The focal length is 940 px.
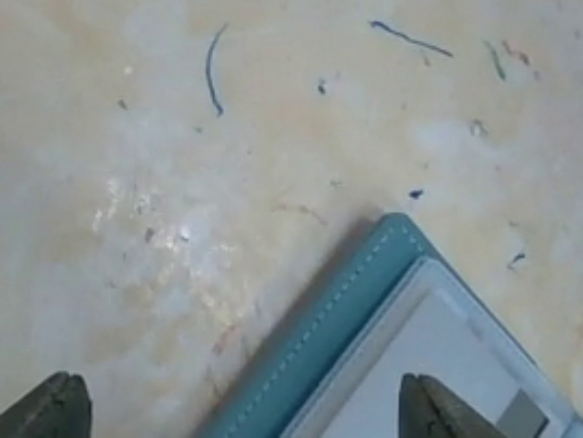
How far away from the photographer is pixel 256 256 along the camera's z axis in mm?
214

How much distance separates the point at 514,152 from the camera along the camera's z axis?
249 millimetres

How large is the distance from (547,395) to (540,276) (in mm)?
32

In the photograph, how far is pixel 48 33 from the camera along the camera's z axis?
0.199 m

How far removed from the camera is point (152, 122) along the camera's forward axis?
0.679 ft

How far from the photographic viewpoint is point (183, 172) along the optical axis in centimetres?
20.9

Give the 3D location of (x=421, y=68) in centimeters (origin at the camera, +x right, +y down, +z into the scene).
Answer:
(3.2, -3.7, 23.9)

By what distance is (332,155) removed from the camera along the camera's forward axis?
226 millimetres

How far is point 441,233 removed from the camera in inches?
9.29

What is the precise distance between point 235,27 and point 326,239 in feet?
0.175

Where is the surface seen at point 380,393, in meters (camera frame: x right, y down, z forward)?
(0.020, 0.040, 0.211)

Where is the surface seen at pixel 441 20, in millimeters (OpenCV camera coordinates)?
(37, -50, 244)

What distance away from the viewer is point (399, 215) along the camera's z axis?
22.4 centimetres

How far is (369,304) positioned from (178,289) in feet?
0.145

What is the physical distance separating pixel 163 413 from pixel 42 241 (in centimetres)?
4.5

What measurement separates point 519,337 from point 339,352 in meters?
0.057

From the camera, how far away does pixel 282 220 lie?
21.8 centimetres
